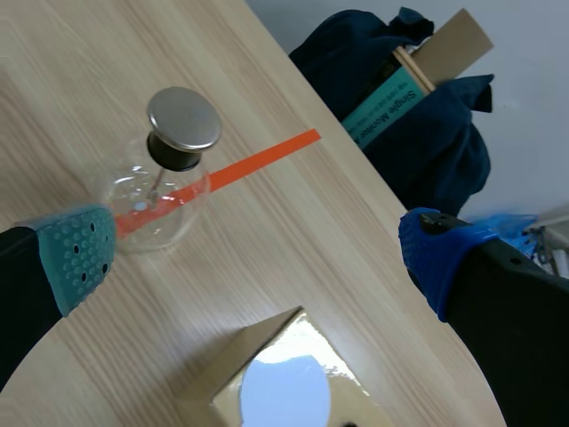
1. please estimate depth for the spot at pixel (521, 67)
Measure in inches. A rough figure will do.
40 inches
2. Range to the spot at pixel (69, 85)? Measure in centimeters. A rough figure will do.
36 centimeters
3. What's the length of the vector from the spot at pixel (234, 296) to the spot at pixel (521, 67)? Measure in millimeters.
1129 millimeters
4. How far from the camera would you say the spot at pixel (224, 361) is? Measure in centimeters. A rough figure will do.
28 centimeters
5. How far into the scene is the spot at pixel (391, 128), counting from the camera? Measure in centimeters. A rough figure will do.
58 centimeters
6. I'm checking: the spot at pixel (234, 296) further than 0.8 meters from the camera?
no
